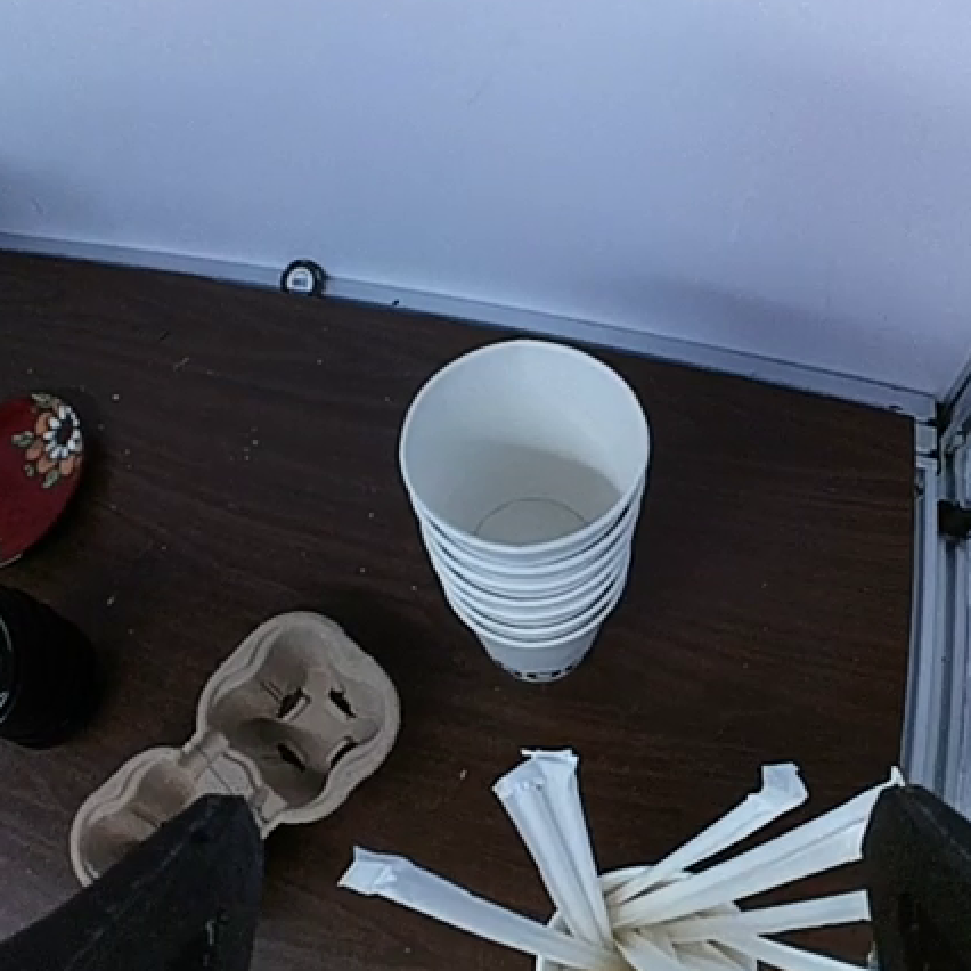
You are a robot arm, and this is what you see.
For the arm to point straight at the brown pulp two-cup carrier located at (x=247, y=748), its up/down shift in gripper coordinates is 22 cm down.
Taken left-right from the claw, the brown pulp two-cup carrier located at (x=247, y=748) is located 17 cm left.
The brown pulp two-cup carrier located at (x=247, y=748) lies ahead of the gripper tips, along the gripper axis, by 22 cm.
